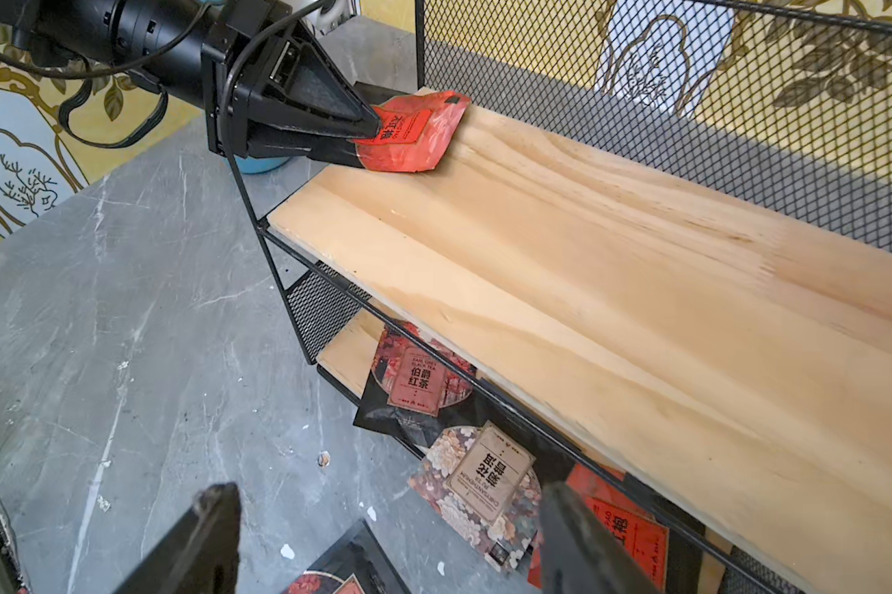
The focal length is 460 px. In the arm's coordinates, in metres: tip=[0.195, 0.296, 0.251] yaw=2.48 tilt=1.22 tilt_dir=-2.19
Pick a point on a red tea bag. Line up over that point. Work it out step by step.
Red tea bag: pixel (422, 119)
Going straight down, the gripper lands at: (412, 586)
Offset right in the picture ≈ 0.018 m
Offset up in the picture ≈ 0.212 m
Picture right, in the arm's axes = (cos(yaw), sin(yaw)) = (cos(2.48), sin(2.48)) = (-0.789, 0.614)
Picture up, in the arm's axes = (-sin(yaw), cos(yaw)) = (-0.614, -0.789)
Move = offset right × picture right + offset up × picture up = 0.018 × (-0.789, 0.614) + 0.212 × (-0.614, -0.789) = (-0.144, -0.156) m
New position = tip + move = (0.195, 0.296) + (-0.144, -0.156) = (0.051, 0.140) m
Distance to move = √((-0.144)² + (-0.156)²) = 0.212 m
Lined up before the move (within 0.02 m)? 0.212 ≥ 0.02, so no
